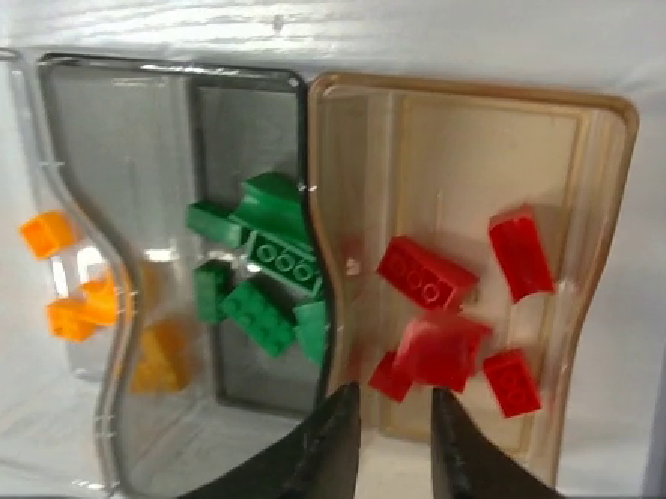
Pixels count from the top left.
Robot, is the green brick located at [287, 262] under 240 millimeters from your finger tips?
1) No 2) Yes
2
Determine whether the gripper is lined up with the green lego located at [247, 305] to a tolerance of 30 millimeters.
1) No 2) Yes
1
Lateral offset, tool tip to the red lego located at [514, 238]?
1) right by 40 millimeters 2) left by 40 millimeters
1
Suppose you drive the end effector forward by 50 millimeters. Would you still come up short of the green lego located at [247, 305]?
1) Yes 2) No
1
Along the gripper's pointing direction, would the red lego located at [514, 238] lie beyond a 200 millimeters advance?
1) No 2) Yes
1
